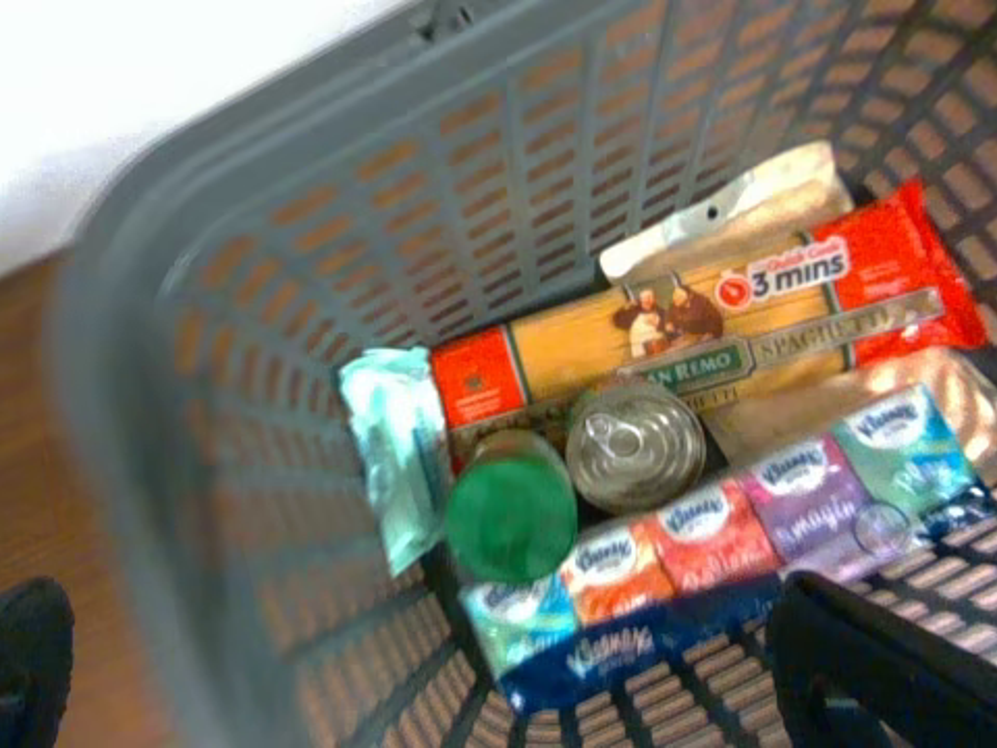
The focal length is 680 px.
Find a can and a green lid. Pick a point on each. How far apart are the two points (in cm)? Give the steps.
Can: pixel (636, 449), depth ≈ 37.3 cm
Green lid: pixel (512, 516), depth ≈ 33.5 cm
Gap in the image plane ≈ 7.8 cm
Depth gap = 37.3 − 33.5 = 3.8 cm
Distance = √(gap in the image plane² + depth gap²) = √(7.8² + 3.8²) = 8.7 cm
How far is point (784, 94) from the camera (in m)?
0.357
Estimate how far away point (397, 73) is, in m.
0.219
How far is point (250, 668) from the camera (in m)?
0.203
